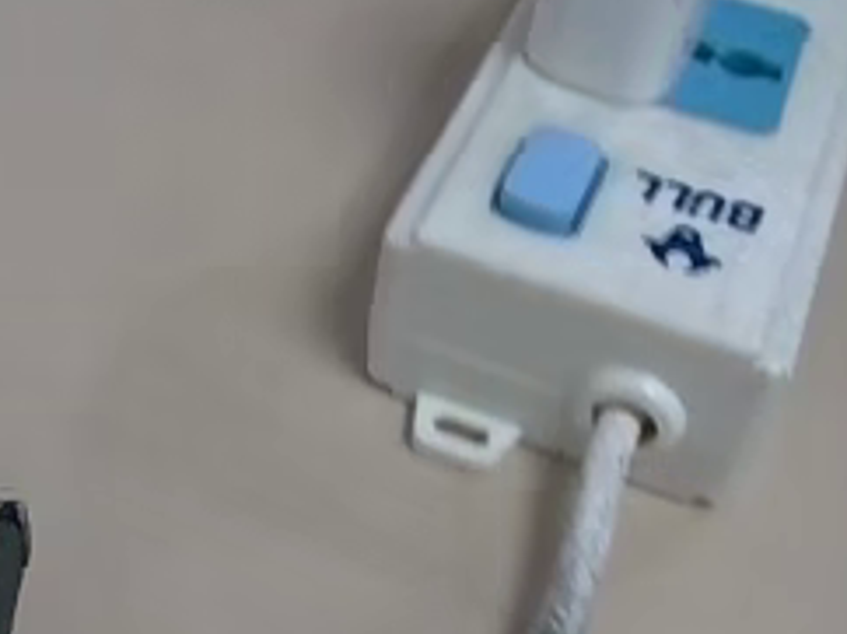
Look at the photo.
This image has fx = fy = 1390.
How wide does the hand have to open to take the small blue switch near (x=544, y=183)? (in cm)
1.1 cm
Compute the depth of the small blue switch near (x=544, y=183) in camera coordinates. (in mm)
180 mm
